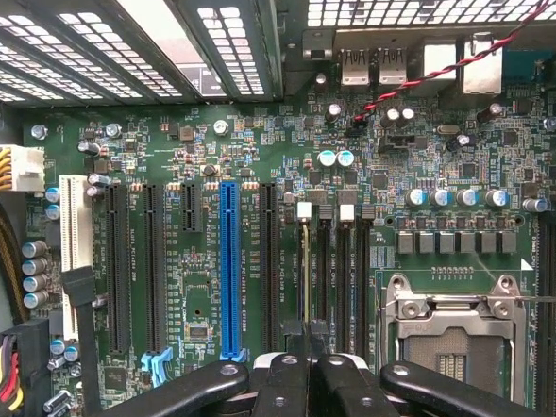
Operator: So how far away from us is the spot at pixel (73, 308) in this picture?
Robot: About 19.3 centimetres.
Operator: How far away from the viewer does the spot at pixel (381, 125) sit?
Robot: Close to 19.4 centimetres.
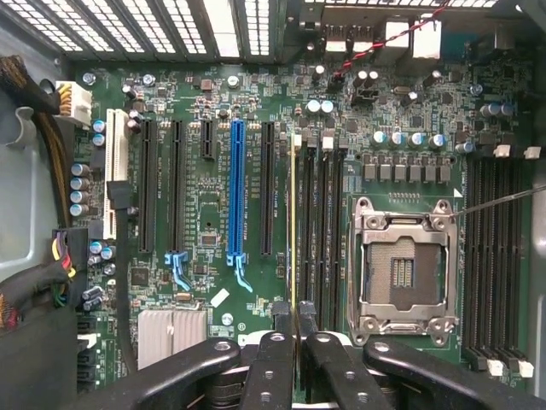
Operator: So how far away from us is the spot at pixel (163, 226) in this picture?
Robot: About 23.3 centimetres.
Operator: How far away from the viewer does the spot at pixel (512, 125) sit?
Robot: Close to 23.5 centimetres.
